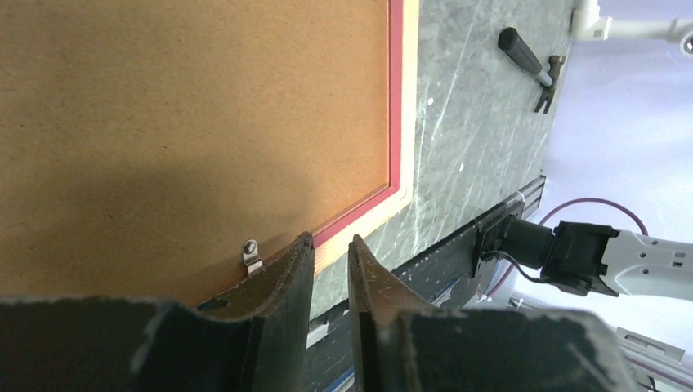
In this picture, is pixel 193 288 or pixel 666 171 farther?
pixel 666 171

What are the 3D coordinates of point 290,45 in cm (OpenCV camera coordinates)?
(-2.1, -5.9, 13.4)

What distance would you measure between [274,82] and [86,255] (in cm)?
8.4

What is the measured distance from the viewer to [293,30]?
133 millimetres

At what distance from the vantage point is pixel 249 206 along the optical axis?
14.0 centimetres

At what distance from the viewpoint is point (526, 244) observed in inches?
18.73

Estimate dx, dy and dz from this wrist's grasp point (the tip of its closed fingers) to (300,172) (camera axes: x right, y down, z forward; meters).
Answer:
(-0.014, -0.029, 0.009)

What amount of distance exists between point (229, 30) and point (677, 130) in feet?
2.513

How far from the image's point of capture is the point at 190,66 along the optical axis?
4.23 inches

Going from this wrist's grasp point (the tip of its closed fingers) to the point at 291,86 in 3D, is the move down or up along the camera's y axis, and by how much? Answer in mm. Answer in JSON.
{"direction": "up", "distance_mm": 62}

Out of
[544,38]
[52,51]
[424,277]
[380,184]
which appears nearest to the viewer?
[52,51]

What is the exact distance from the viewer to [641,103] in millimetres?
611

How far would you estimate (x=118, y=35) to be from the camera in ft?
0.299

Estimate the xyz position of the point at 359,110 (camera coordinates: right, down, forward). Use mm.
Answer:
(7, -44, 179)

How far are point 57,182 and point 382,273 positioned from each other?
0.089m

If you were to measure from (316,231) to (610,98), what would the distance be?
0.704 metres

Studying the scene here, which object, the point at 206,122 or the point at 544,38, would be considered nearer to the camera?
the point at 206,122

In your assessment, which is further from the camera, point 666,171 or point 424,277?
point 666,171

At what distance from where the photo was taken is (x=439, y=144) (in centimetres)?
29.2

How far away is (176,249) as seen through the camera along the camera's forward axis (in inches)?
4.76

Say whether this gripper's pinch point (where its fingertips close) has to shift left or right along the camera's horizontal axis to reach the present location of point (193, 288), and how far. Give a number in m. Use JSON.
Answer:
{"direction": "left", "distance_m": 0.051}

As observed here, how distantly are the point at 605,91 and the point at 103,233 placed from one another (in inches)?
31.21

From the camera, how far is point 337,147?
173 mm

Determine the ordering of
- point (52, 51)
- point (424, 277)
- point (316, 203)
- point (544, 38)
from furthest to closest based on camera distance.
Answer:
point (544, 38), point (424, 277), point (316, 203), point (52, 51)

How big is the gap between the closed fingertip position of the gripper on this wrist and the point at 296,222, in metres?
0.024

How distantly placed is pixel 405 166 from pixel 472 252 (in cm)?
28.2

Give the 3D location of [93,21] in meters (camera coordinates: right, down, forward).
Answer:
(-0.062, -0.044, 0.086)
